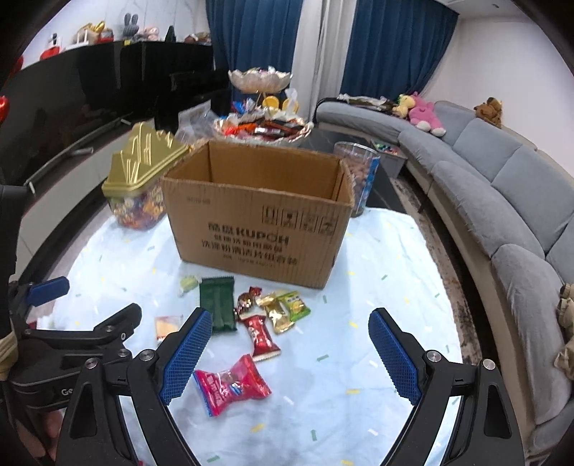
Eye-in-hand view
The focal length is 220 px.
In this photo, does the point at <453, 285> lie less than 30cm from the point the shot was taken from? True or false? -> False
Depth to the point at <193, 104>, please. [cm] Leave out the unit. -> 155.3
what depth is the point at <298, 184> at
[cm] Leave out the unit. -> 35.9
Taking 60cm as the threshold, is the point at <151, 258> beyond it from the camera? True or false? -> False
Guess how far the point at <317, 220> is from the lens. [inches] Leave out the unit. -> 9.1
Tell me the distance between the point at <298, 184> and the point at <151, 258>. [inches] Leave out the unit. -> 11.1
